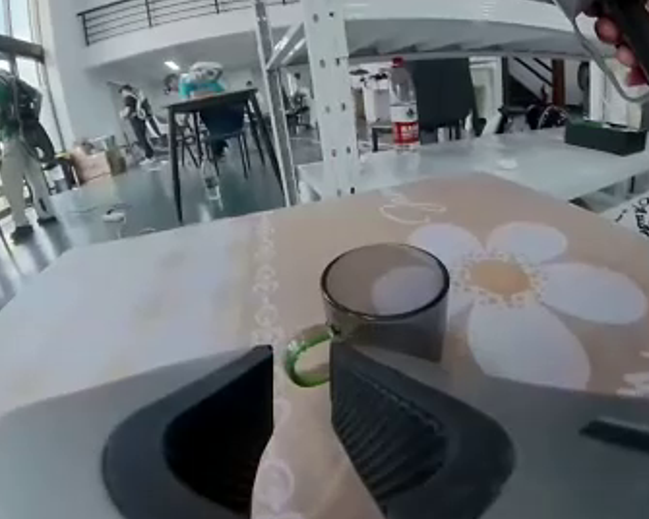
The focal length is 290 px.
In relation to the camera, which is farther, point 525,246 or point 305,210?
point 305,210

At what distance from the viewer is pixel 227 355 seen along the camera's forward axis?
0.167 m

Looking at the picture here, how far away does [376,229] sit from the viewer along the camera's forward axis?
282mm

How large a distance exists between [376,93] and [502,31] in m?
5.533

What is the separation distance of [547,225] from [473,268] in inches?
4.21

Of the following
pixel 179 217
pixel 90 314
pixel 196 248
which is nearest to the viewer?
pixel 90 314

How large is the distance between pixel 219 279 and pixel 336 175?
0.240 metres

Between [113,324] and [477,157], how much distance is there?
3.212 feet

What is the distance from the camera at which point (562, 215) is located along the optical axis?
0.246 meters

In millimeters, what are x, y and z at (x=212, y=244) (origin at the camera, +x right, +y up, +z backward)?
(-118, 13, -294)

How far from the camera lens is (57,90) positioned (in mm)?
3402

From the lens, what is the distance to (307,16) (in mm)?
288

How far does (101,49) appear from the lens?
377.4cm

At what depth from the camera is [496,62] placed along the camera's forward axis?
2.835 m

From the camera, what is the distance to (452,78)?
1144 mm

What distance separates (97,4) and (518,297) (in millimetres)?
7617

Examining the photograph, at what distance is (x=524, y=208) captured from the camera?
274mm

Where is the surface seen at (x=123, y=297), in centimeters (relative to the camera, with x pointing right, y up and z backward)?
(-17.3, -3.9, -22.4)

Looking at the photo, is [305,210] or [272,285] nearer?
[272,285]

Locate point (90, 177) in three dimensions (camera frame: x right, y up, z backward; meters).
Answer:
(-4.156, 1.309, -4.099)

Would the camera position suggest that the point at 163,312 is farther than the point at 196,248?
No

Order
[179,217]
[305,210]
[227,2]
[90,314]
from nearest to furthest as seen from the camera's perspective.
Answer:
[90,314]
[305,210]
[179,217]
[227,2]

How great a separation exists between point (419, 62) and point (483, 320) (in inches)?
51.03
